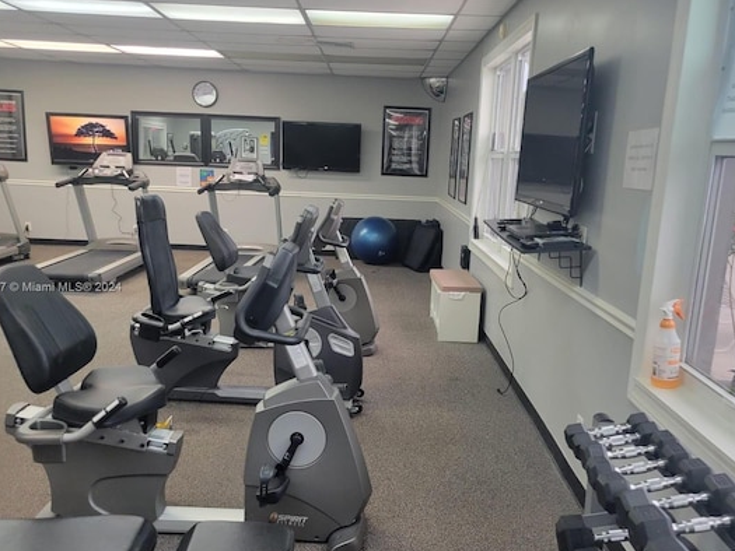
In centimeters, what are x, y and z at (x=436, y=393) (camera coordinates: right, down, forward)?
(45, 77, 389)

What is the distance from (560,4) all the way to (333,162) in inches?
212

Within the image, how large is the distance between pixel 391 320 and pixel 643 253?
355 centimetres

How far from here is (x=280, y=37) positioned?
5777 millimetres

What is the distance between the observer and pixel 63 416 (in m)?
2.19

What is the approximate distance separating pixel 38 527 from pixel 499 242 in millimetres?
3993

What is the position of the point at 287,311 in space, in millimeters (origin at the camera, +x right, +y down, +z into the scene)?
(-312, 141, 2373)

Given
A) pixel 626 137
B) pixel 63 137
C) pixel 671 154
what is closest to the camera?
pixel 671 154

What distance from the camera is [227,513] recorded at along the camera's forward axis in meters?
2.47

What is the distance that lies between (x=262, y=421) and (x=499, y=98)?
13.1 ft

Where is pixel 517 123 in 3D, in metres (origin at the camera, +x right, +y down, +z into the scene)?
(1.12, -1.14, 4.48)

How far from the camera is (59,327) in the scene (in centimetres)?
223

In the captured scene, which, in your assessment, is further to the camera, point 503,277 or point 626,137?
point 503,277

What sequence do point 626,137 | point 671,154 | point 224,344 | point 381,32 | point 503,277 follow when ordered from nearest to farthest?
1. point 671,154
2. point 626,137
3. point 224,344
4. point 503,277
5. point 381,32

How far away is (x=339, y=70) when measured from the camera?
786cm

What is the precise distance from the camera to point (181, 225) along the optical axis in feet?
28.7

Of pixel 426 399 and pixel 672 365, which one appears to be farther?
pixel 426 399

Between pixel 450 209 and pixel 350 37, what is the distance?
2439 millimetres

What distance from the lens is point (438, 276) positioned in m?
5.25

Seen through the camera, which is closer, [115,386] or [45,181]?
[115,386]

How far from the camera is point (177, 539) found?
2.36m

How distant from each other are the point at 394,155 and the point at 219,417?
5.81m

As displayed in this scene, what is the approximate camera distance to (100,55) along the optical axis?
758 cm
